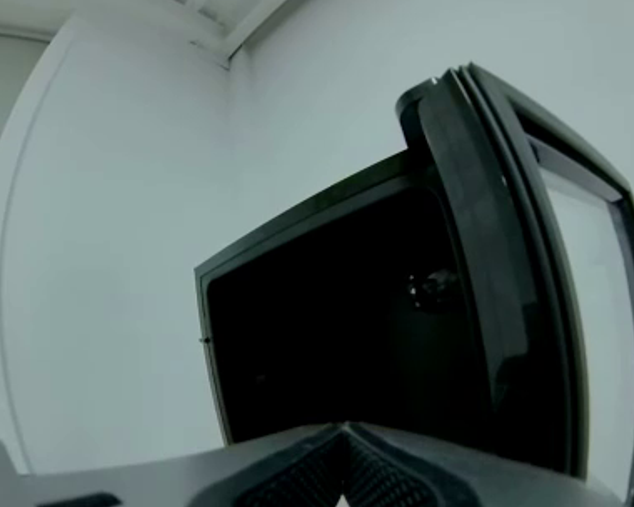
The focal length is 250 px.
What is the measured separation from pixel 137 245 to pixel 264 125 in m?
0.641

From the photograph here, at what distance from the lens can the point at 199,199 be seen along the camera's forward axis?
889mm

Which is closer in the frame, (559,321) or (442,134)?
(559,321)

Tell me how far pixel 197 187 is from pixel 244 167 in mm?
206

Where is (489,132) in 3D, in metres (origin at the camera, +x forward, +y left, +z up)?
(0.087, -0.069, 0.052)

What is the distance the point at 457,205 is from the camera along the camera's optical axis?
0.106 meters

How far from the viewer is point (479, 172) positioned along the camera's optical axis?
9.3 cm

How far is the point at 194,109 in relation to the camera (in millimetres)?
967

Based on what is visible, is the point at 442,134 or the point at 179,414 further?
the point at 179,414

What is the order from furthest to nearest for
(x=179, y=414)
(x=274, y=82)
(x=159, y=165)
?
(x=274, y=82), (x=159, y=165), (x=179, y=414)

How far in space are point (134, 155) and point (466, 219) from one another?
0.986 m

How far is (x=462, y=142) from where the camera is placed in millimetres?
100

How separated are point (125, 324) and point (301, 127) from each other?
82.6cm

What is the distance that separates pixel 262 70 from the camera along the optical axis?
1.064m

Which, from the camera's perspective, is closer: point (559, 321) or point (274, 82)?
point (559, 321)

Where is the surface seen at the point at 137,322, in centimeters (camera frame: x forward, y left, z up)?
(63.6, 52.2, -18.1)

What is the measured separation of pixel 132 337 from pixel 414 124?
2.656 ft

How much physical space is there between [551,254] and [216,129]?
1210 millimetres

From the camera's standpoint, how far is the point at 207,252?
2.823ft

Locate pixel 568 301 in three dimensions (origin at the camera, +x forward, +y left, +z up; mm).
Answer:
(64, -90, -14)

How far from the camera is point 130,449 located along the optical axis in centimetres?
49.5

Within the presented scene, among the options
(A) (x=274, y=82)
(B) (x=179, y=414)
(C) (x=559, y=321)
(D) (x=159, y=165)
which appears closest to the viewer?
(C) (x=559, y=321)

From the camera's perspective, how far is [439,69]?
23.44 inches
